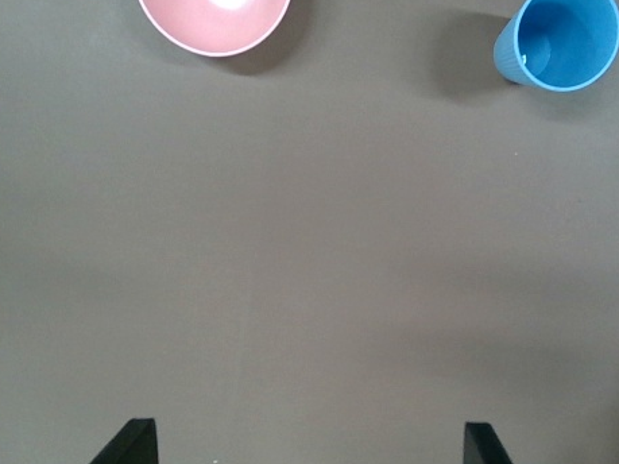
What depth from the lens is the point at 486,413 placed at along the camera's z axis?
1.848 feet

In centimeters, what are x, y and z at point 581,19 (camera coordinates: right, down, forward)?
(22.7, -17.7, 41.9)

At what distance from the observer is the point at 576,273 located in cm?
52.4

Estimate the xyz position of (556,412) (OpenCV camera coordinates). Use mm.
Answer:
(276, 202, 557)

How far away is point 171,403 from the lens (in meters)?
0.587

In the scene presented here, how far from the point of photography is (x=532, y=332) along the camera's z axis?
54.1 centimetres

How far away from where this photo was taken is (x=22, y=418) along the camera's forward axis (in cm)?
60.4

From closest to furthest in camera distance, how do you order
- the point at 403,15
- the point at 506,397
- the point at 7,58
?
the point at 403,15
the point at 7,58
the point at 506,397

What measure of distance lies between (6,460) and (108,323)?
0.713ft

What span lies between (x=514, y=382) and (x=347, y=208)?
10.50 inches

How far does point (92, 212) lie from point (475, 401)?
45.4cm

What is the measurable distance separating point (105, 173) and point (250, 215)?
0.149 meters

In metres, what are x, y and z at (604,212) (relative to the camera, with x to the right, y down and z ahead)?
(0.302, -0.020, 0.510)

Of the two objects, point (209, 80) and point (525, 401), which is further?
point (525, 401)

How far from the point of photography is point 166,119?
0.524 metres

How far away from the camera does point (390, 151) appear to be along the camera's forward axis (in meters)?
0.515

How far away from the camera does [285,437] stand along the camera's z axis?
0.587 metres

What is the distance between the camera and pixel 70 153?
0.538 metres

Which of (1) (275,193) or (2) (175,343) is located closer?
(1) (275,193)

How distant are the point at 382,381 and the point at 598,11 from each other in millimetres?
405

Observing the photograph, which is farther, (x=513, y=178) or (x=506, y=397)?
(x=506, y=397)

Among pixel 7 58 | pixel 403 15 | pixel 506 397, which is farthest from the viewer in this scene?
pixel 506 397

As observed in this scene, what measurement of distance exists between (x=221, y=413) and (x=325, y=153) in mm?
310
